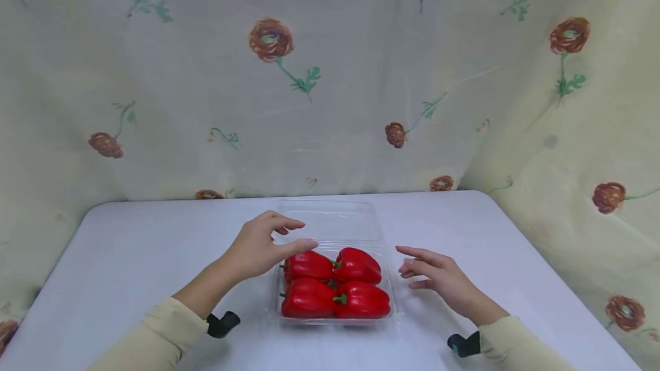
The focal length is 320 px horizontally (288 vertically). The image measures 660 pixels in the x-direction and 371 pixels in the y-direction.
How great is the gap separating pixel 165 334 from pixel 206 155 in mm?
434

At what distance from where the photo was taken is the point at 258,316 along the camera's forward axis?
1.726ft

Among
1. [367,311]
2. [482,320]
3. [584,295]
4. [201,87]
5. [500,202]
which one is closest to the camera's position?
[482,320]

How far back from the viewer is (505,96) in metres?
0.703

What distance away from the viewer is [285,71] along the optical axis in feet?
1.864

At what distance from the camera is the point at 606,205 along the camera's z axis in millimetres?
615

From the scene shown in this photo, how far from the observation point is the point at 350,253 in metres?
0.584

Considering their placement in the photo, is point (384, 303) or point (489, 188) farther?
point (489, 188)

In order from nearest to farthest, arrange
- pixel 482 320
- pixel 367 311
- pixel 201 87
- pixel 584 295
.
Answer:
1. pixel 482 320
2. pixel 367 311
3. pixel 201 87
4. pixel 584 295

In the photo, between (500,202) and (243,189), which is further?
(500,202)

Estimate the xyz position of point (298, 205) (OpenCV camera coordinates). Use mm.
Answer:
(-76, 53, 745)

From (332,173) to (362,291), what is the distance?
34.8 cm

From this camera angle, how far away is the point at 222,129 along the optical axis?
2.085 ft

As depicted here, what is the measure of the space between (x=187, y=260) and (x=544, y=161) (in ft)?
2.625

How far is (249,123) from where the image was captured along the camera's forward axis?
641mm

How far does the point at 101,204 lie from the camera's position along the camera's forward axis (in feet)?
2.280

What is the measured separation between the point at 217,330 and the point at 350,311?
0.210m

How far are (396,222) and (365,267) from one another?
0.182m

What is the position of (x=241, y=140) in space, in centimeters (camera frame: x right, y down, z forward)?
(-18.8, -10.5, 66.6)

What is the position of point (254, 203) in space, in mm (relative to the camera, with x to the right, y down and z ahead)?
(-179, 49, 739)

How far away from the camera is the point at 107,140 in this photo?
23.58 inches

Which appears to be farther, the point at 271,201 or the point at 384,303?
the point at 271,201

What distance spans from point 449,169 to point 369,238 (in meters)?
0.316
